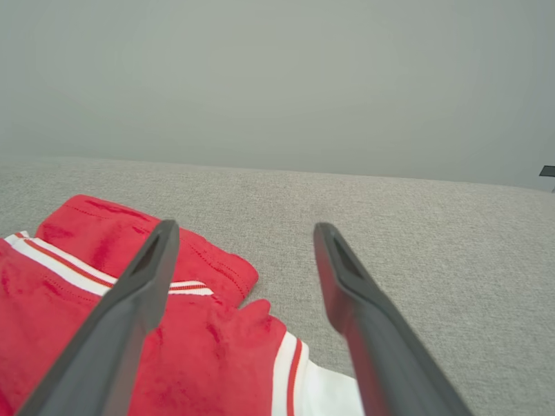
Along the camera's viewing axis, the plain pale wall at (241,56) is 53.3 centimeters out.
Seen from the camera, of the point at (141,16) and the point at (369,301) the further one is the point at (141,16).
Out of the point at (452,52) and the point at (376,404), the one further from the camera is the point at (452,52).
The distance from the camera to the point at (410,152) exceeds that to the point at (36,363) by 46.9 centimeters.
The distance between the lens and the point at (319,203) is 33.8 centimeters.
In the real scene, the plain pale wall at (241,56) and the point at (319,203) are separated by 32.2 centimeters, point to point.
